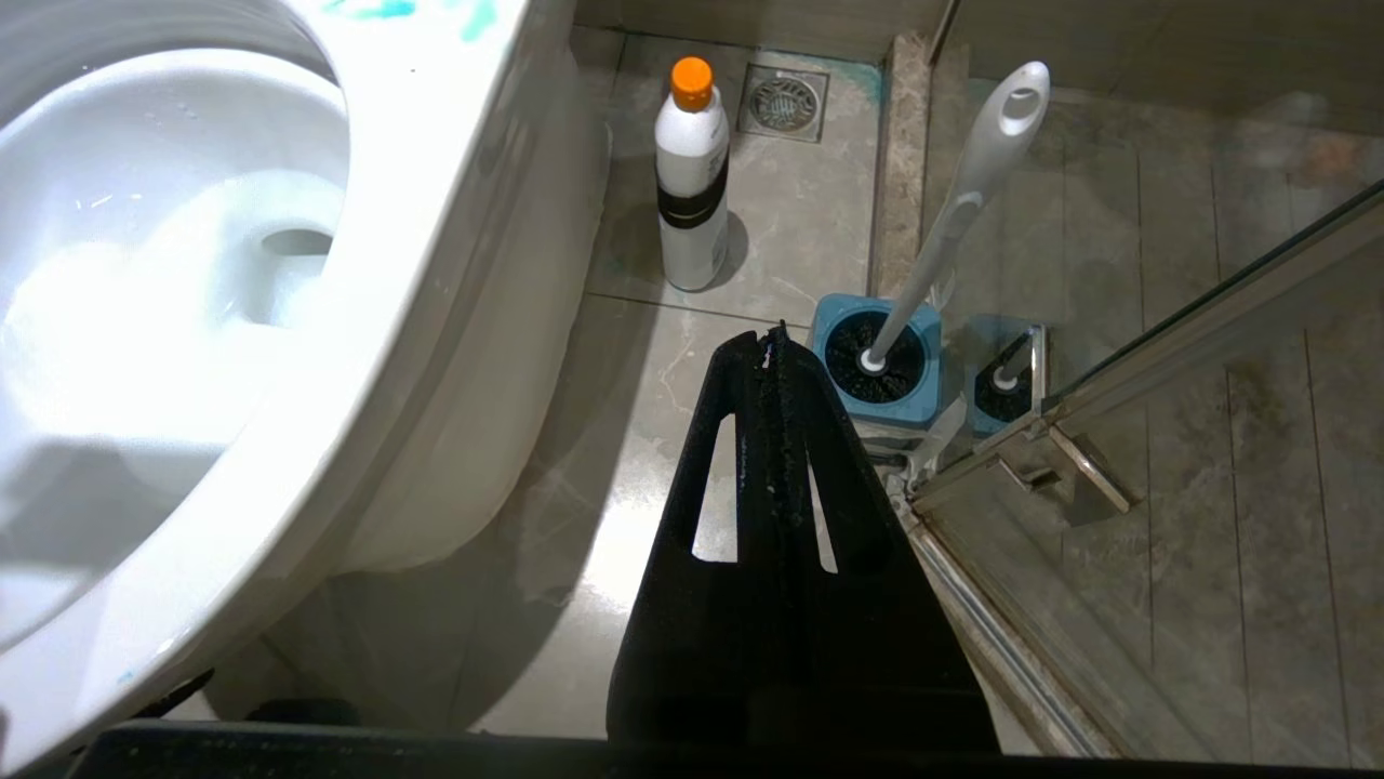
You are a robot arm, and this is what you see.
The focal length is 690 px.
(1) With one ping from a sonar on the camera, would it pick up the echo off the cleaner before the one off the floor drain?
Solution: Yes
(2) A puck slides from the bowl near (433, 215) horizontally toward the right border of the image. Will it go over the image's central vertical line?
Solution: Yes
